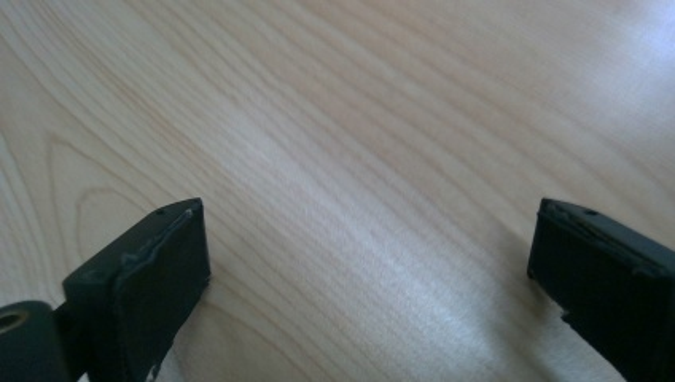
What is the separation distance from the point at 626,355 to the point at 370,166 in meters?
0.076

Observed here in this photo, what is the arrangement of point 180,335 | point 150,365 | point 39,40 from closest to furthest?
point 150,365 → point 180,335 → point 39,40

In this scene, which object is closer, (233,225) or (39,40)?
(233,225)

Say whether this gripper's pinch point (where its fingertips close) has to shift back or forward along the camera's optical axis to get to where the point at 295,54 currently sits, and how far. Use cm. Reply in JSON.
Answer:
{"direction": "forward", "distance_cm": 2.5}

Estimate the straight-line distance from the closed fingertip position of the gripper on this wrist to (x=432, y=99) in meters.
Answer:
0.051

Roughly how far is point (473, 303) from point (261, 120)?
9.0 centimetres

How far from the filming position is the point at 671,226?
103 mm

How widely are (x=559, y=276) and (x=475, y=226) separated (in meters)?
0.029

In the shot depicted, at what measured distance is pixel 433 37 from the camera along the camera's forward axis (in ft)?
0.463

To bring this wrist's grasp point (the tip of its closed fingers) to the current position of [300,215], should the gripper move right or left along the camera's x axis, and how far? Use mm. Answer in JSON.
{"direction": "left", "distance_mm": 20}

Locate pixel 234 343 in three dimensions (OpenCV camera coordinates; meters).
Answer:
(-0.026, 0.040, 0.090)

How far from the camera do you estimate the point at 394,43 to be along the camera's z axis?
14.0 centimetres

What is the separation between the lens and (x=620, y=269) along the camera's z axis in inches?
2.49

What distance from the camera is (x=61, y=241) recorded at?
0.103 m

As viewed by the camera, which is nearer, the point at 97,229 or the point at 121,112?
the point at 97,229

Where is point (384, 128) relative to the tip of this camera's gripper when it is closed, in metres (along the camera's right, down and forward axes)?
(0.008, -0.030, 0.008)

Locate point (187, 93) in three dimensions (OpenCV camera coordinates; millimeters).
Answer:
(-56, -37, 129)

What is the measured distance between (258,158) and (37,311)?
7.2 centimetres

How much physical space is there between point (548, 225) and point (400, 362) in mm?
49

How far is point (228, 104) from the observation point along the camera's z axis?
126mm

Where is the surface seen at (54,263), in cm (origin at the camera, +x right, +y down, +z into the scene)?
(-8.2, 2.1, 10.0)

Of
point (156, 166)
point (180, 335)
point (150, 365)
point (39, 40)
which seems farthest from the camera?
point (39, 40)

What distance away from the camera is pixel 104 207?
0.354 feet

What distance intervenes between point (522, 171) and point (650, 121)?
53mm

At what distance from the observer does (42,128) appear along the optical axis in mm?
123

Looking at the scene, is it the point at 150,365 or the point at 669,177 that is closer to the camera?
the point at 150,365

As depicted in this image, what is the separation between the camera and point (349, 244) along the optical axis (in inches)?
4.01
